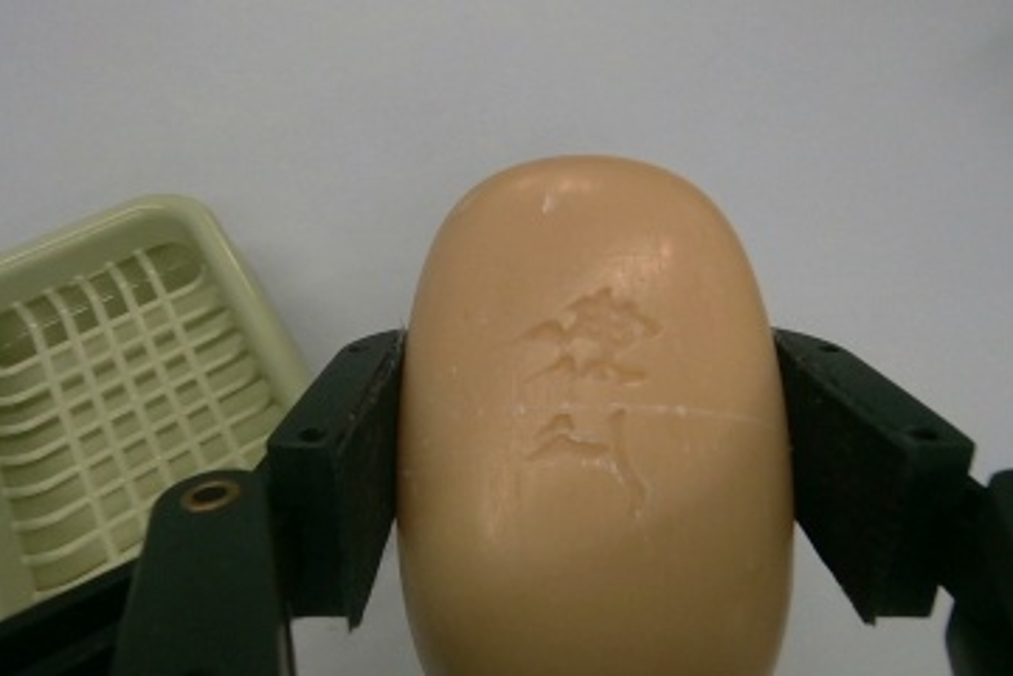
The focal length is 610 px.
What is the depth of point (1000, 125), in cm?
25.1
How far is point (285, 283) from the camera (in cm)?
20.7
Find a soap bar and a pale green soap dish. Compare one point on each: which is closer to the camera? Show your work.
Soap bar: at (597, 511), depth ≈ 7.2 cm
Pale green soap dish: at (116, 378), depth ≈ 17.4 cm
Depths: 7.2 < 17.4
Answer: soap bar
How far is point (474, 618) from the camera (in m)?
0.07
